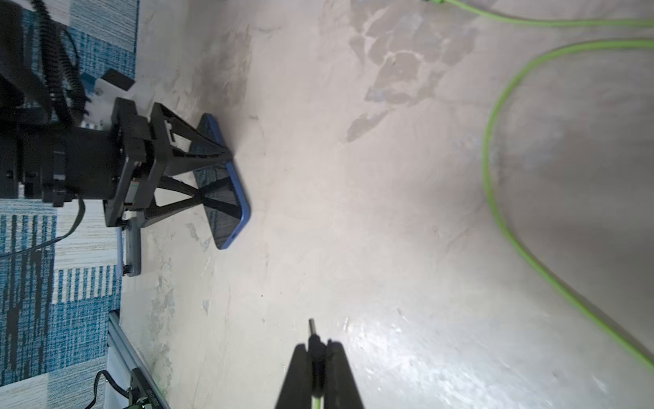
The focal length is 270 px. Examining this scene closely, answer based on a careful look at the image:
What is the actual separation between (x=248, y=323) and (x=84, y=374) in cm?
64.7

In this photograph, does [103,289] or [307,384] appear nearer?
[307,384]

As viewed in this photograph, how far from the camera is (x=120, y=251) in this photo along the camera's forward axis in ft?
1.54

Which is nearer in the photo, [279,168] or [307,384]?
[307,384]

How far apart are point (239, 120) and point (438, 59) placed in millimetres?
214

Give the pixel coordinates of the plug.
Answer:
(313, 333)

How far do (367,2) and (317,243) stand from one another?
0.566 ft

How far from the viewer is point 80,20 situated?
54.2 centimetres

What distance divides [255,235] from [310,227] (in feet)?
0.26

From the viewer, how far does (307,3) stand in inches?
9.42

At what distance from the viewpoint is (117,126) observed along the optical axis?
238 millimetres

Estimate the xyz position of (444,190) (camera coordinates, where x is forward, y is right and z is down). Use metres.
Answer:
(0.159, 0.068, -0.007)

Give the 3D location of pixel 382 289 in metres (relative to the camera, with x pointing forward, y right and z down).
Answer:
(0.180, 0.037, 0.053)

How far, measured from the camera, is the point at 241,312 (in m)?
0.28

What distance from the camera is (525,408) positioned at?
0.13m

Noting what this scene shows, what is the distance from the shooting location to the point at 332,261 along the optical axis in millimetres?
208

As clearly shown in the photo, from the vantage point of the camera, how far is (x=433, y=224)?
0.16 meters

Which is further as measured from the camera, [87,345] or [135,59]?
[87,345]
